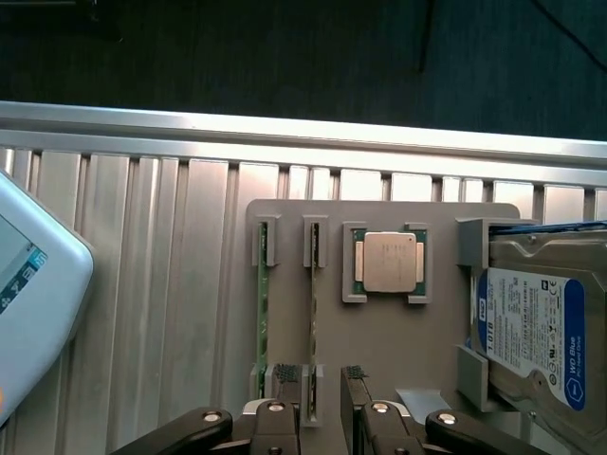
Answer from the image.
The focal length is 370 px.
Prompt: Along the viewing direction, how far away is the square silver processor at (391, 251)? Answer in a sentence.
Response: The square silver processor at (391, 251) sits 0.268 metres from the camera.

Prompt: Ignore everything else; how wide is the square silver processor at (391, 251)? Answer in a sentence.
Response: To fit around the square silver processor at (391, 251), the fingers should spread 0.037 metres.

